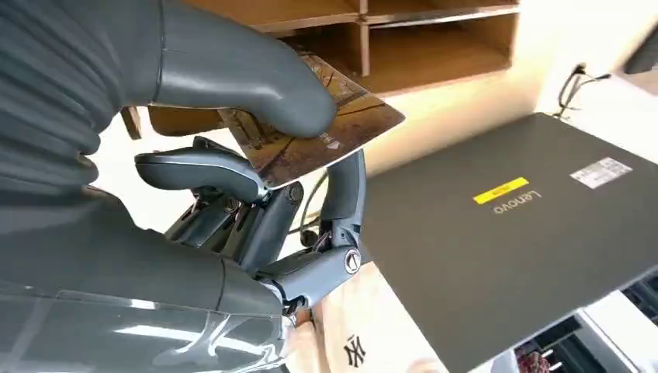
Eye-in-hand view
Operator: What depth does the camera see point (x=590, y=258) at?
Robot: 31.3 cm
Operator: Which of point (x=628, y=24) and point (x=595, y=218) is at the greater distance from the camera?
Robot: point (x=628, y=24)
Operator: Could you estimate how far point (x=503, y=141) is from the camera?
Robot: 47.4 cm
